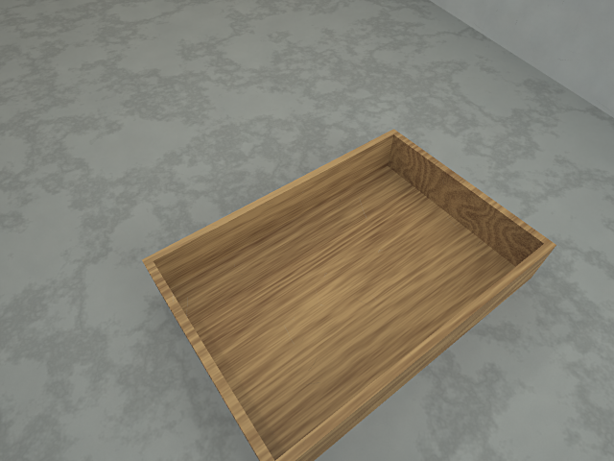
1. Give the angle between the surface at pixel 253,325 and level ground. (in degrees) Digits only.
0
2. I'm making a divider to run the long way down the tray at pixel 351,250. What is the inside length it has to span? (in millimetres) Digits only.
238
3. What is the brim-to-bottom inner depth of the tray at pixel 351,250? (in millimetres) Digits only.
39
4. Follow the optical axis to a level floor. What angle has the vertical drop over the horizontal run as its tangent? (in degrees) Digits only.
51
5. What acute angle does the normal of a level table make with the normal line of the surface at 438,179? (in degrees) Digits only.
90
